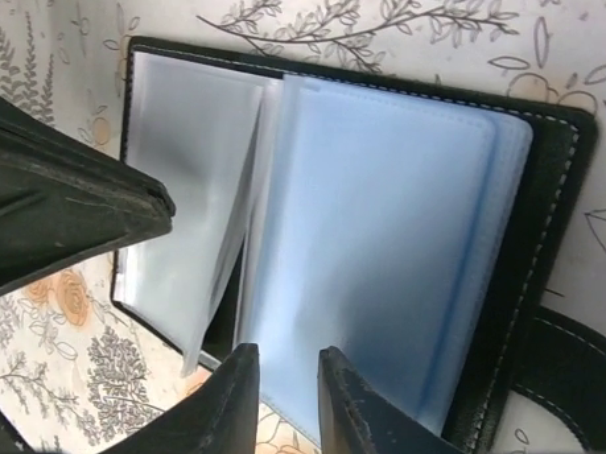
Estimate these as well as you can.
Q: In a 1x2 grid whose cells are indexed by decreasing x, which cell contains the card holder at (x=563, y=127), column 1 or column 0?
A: Column 0.
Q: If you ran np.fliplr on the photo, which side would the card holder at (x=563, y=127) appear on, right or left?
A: Left.
